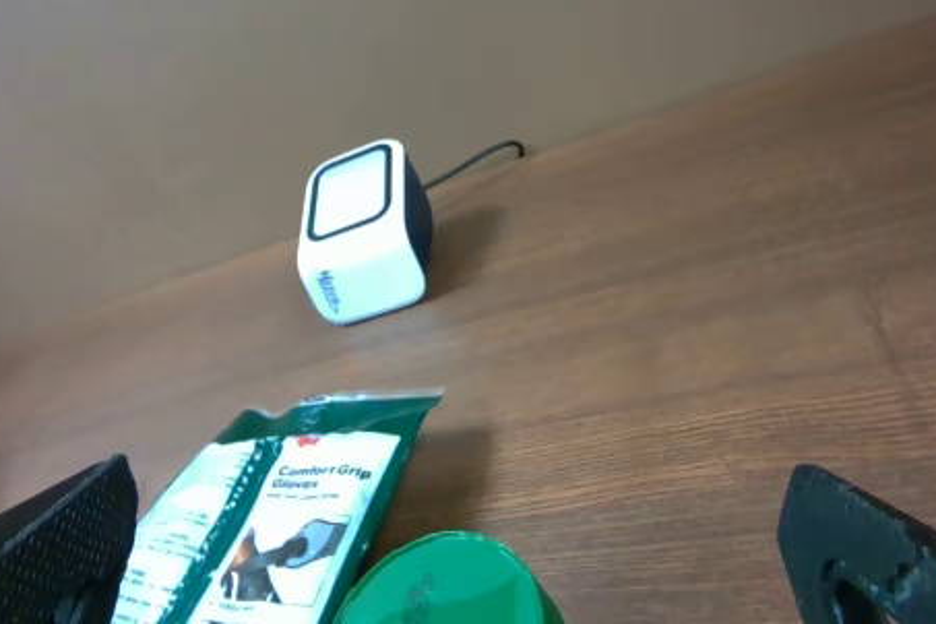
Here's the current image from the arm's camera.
What 3D move, in the hand's own frame, puts the fingertips on the green lid? Answer in cm. Format: JSON Positive means right and down and forward. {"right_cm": -0.2, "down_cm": 9.2, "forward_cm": 6.1}
Distance from the end of the fingers to the package at (255, 532), please. Answer in cm. Format: JSON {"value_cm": 23.2}
